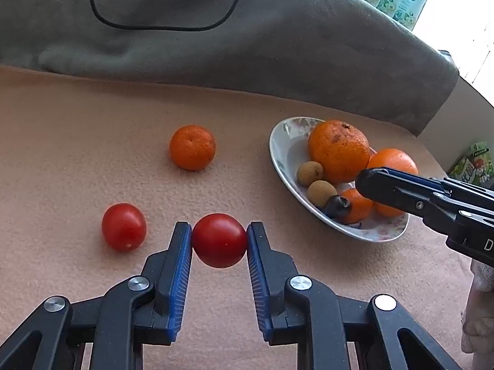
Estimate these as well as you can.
Looking at the image, the red tomato at pixel (219,240) is positioned relative to the small mandarin in this vertical direction: down.
To be in the horizontal centre of the wrist-camera image, the grey cushion at pixel (157,6) would need to be nudged to the right.
Camera depth of the small mandarin relative to the red tomato at pixel (219,240): farther.
the location of the red tomato at pixel (219,240) relative to the grey cushion at pixel (157,6), in camera left/right, up/down, forward/back: 65 millimetres to the right, 192 millimetres down and 147 millimetres back
